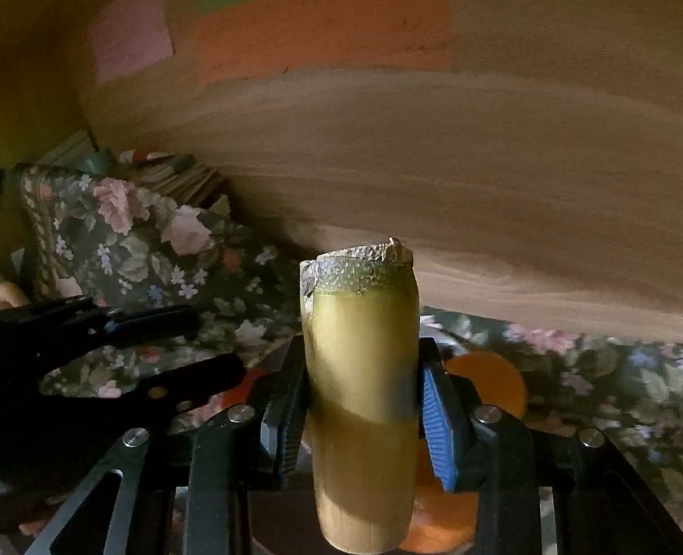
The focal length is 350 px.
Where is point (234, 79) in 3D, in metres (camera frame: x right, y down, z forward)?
(-0.087, -0.155, 0.238)

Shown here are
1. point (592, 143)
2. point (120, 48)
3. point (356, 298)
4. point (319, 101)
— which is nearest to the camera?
point (356, 298)

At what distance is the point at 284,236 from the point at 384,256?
0.247m

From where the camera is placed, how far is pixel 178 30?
22.0cm

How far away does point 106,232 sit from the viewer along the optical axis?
0.816 ft

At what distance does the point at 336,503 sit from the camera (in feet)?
0.328

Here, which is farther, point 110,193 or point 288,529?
point 110,193

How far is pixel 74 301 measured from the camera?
15.7 centimetres

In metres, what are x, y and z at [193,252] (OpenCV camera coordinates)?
(-0.122, -0.020, 0.271)

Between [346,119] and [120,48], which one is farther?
[120,48]

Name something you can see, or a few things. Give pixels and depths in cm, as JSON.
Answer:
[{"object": "banana", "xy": [362, 398], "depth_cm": 9.6}]

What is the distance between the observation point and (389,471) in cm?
9.8

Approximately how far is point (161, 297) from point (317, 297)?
22.6cm

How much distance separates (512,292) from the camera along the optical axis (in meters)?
0.261

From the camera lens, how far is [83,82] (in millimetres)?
299

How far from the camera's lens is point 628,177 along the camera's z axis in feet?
0.523

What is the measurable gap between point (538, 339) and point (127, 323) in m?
0.286

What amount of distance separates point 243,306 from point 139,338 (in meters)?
0.133
